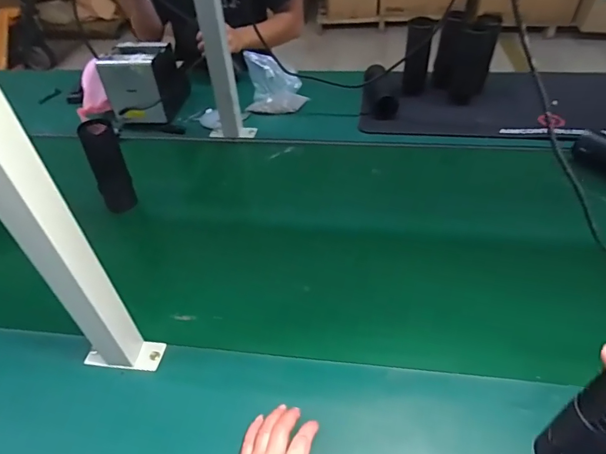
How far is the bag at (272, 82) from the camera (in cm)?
99.9
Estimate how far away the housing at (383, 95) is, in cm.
100.1
